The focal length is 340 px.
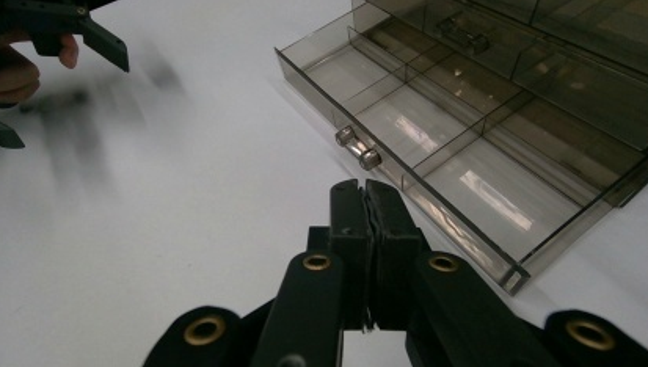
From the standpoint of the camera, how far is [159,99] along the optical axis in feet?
1.004

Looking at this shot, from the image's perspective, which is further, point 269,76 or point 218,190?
point 269,76

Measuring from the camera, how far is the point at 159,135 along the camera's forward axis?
0.909 feet

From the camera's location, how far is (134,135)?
0.283 m

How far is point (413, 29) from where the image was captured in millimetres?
291

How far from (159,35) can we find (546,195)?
396 mm

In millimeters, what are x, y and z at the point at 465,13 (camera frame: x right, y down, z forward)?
(81, -97, 193)

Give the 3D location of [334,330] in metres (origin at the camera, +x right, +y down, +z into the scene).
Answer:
(0.002, 0.023, 0.052)

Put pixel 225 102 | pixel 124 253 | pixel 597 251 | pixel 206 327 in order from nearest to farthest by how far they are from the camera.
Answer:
1. pixel 206 327
2. pixel 597 251
3. pixel 124 253
4. pixel 225 102

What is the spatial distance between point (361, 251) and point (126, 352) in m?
0.173

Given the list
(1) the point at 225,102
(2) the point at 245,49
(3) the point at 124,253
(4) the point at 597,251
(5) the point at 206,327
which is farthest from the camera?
(2) the point at 245,49

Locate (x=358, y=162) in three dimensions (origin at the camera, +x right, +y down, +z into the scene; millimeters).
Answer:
(23, -14, 225)

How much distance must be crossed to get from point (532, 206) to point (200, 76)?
0.937 feet

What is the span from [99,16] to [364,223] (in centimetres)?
51.3

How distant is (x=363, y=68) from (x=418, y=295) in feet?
0.792

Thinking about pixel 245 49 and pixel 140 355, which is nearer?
pixel 140 355

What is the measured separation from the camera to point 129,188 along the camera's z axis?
24.9 cm

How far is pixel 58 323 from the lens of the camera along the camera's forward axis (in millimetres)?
198

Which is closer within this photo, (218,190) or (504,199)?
(504,199)

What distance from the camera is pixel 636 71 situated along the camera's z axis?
139mm

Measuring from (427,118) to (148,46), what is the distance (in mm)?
308

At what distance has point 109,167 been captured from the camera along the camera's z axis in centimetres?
26.7

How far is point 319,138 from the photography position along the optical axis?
0.797ft
